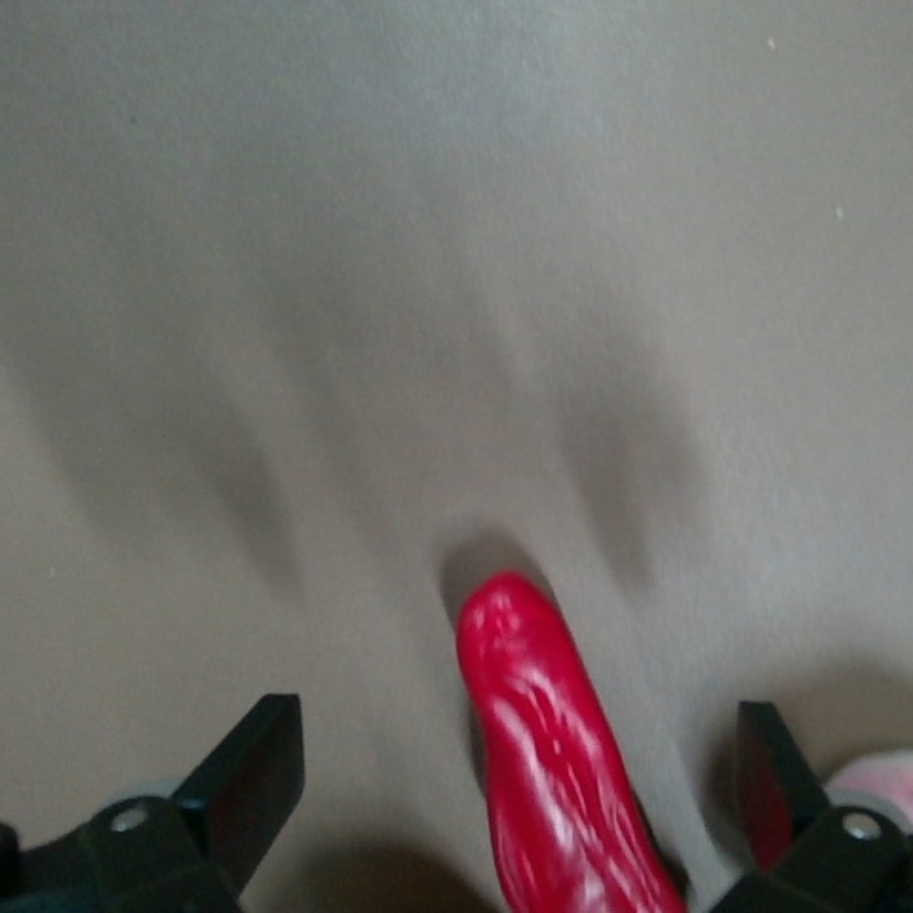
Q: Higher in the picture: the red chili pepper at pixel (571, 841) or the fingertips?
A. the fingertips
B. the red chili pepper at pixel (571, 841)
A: A
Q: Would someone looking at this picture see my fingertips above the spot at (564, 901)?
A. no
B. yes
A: B
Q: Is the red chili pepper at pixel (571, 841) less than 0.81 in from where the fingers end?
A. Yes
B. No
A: B
